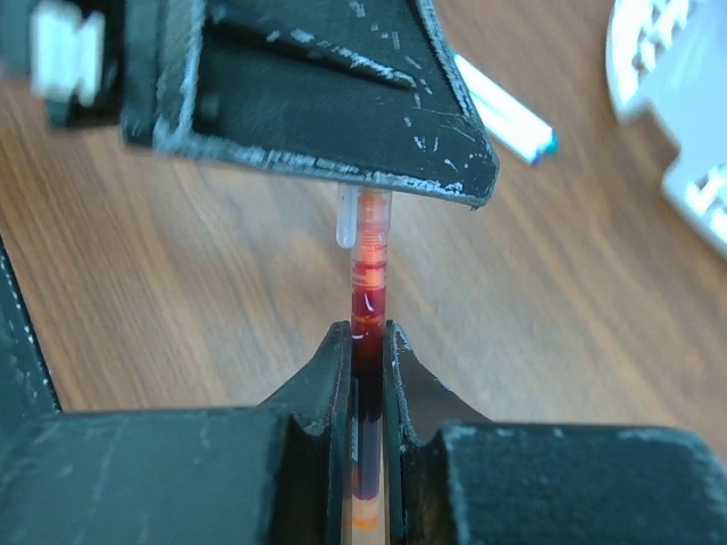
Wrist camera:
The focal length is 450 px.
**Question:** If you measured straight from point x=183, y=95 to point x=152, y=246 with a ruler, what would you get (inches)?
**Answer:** Just about 10.7 in.

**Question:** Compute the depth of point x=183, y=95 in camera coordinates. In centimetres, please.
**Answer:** Depth: 6.9 cm.

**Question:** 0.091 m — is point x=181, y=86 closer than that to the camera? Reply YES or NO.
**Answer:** YES

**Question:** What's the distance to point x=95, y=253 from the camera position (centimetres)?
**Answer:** Close to 31.2 cm.

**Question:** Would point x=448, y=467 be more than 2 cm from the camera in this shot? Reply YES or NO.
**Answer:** YES

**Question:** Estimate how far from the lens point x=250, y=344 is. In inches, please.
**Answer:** Point x=250, y=344 sits about 11.5 in away.

